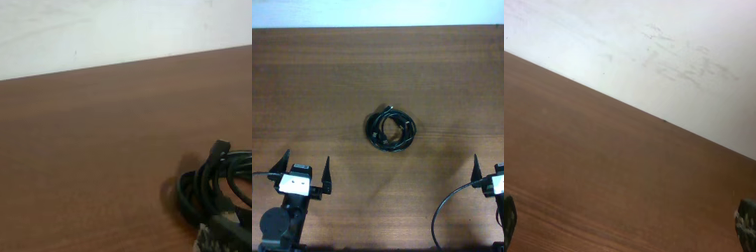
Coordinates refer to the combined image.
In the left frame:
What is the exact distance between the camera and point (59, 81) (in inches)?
22.78

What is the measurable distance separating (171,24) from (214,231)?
594mm

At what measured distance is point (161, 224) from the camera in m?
0.316

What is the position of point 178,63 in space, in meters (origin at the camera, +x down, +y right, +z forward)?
(-0.121, 0.095, 0.650)

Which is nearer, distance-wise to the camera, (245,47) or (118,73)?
(118,73)

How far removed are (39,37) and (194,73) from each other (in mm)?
285

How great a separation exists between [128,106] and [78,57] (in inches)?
7.12

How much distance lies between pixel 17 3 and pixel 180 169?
1.269 feet

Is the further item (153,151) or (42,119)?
(42,119)

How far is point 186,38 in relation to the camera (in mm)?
675

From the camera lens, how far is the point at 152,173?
0.377 m

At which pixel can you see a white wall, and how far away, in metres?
[33, 6], 0.541 metres

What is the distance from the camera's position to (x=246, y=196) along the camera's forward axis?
32.1 cm

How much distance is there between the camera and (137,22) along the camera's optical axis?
2.040ft

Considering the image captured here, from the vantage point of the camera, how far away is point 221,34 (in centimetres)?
69.5

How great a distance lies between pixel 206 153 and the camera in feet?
1.348

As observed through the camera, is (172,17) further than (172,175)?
Yes

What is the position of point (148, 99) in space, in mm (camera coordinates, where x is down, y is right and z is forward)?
(-41, 32, 524)
